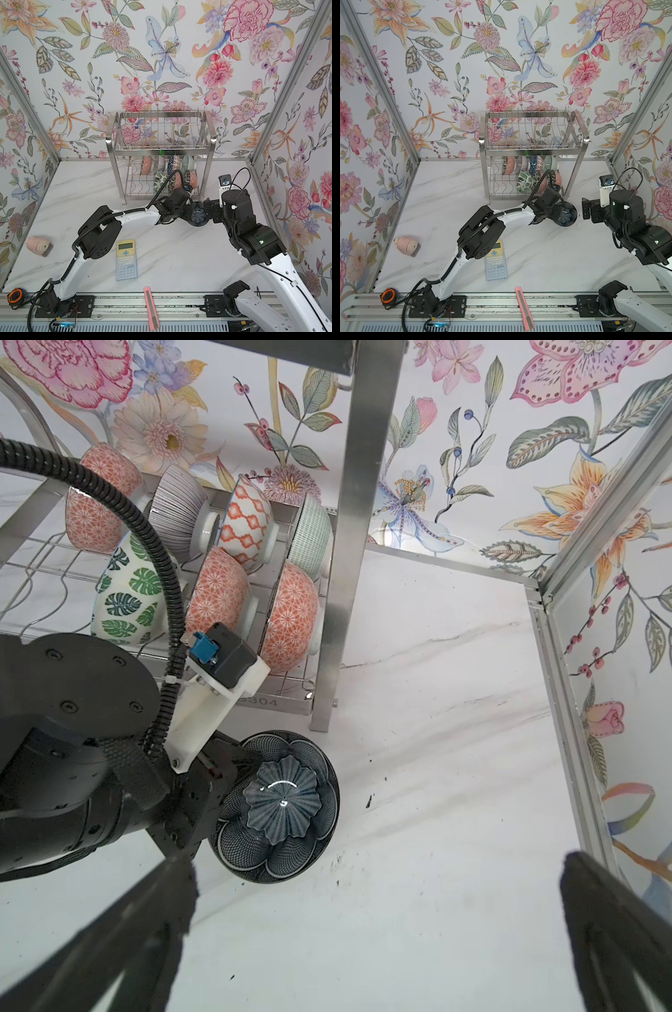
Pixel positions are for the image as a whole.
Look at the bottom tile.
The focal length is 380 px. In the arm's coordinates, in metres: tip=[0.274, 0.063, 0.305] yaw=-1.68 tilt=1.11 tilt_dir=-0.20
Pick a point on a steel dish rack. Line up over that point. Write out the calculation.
Steel dish rack: at (351, 514)
Where the gripper would land: (310, 928)
Error right in the picture: about -0.006 m (as if seen from straight overhead; perspective puts the point's pixel right of the landing spot)
Error up in the picture: about 0.176 m
Picture right, in the arm's axes = (cos(yaw), sin(yaw)) = (cos(-1.68), sin(-1.68)) = (-0.109, -0.994)
Picture up, in the arm's axes = (-sin(yaw), cos(yaw)) = (0.994, -0.109)
Move = error right * picture right + error up * picture up = -0.006 * (-0.109, -0.994) + 0.176 * (0.994, -0.109) = (0.176, -0.013) m
Goal = tip + move = (0.274, 0.063) + (0.176, -0.013) = (0.450, 0.050) m
Length of the move = sqrt(0.176^2 + (-0.013)^2) = 0.176 m
Already lined up (within 0.02 m)? 0.176 >= 0.02, so no
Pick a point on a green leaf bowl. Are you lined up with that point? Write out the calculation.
Green leaf bowl: at (125, 596)
Where the gripper would land: (310, 928)
Error right in the picture: about -0.191 m
Error up in the picture: about 0.225 m
Picture right, in the arm's axes = (cos(yaw), sin(yaw)) = (cos(-1.68), sin(-1.68)) = (-0.109, -0.994)
Picture up, in the arm's axes = (-sin(yaw), cos(yaw)) = (0.994, -0.109)
Move = error right * picture right + error up * picture up = -0.191 * (-0.109, -0.994) + 0.225 * (0.994, -0.109) = (0.244, 0.165) m
Goal = tip + move = (0.274, 0.063) + (0.244, 0.165) = (0.518, 0.228) m
Length of the move = sqrt(0.244^2 + 0.165^2) = 0.295 m
Lined up (within 0.02 m)? 0.295 >= 0.02, so no
